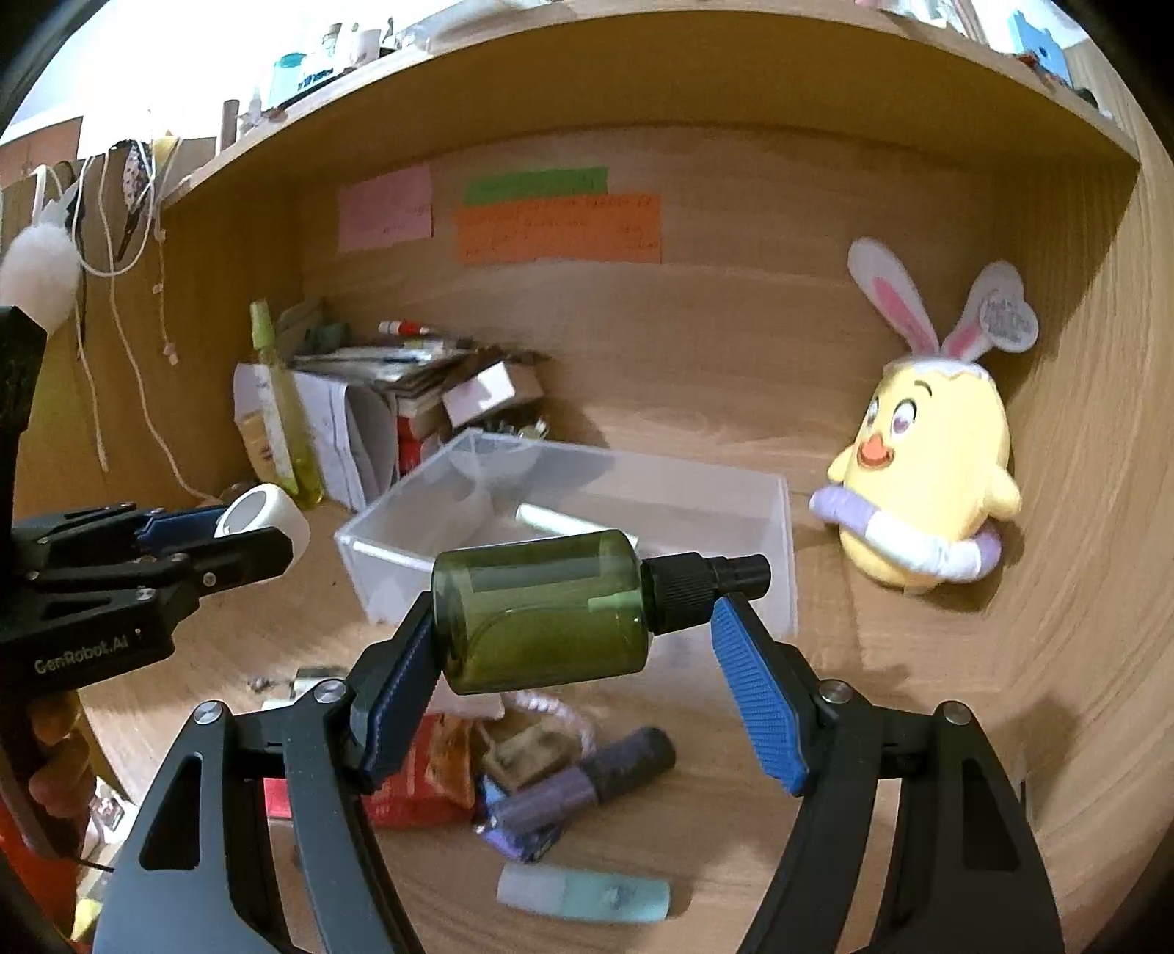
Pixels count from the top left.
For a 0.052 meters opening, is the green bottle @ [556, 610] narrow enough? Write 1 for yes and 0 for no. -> 1
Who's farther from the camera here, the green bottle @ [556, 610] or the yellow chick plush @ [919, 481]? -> yellow chick plush
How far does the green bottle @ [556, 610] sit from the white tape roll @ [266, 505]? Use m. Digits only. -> 0.127
